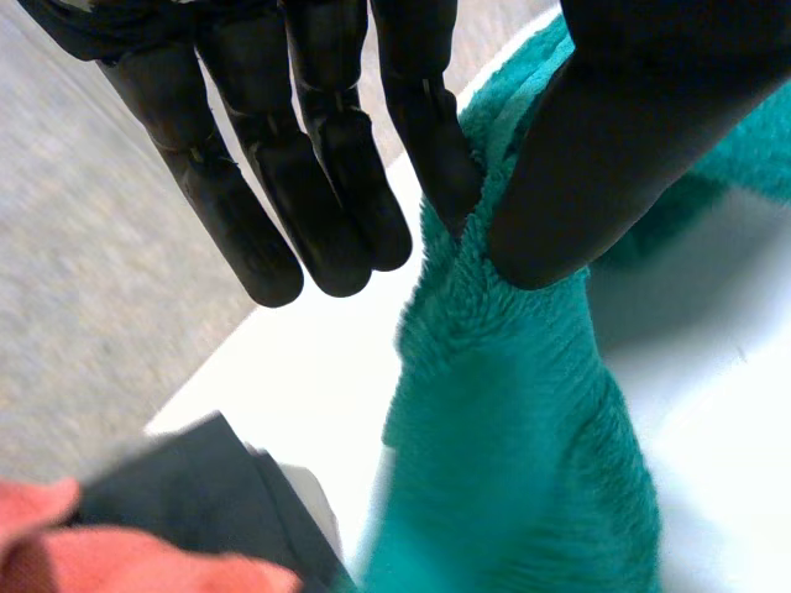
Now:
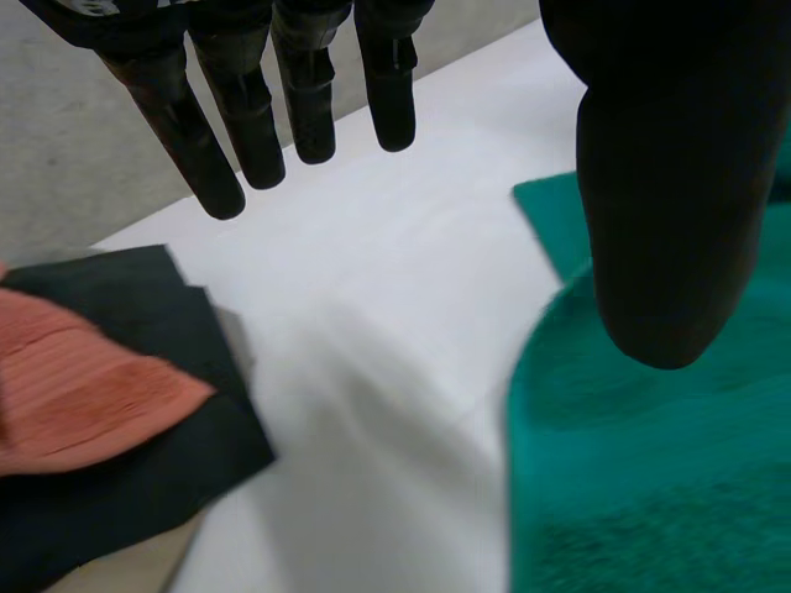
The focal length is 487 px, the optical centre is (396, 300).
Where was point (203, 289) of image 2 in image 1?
[263, 452]
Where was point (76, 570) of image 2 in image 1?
out of view
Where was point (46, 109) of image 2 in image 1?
[89, 304]
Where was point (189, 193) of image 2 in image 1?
[234, 331]
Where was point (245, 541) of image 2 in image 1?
out of view
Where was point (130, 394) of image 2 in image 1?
out of view
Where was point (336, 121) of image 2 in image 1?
hidden
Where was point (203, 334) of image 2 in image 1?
[273, 507]
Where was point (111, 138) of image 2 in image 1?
[151, 308]
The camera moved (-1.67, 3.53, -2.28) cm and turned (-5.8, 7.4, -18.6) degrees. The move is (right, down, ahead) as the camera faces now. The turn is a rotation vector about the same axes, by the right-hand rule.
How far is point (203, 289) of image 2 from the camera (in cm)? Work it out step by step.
Same point in image 1: (263, 452)
Lens distortion: small
Corrected for the turn = (263, 452) rotated by (5.8, -7.4, 18.6) degrees = (162, 345)
Shift in y = 345 − 289 = 56 px
Pixels from centre = 345 − 300 = 45 px
Depth = (focal length × move down − pixels from centre × move ahead) / shift = (487 × 3.53 − 45 × (-2.28)) / 56 = (1719.11 − (-102.6)) / 56 = 1821.71 / 56 = 32.5 cm
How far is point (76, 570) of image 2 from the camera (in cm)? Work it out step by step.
Same point in image 1: out of view, so can't triangulate
Estimated depth ≈ 19.4 cm
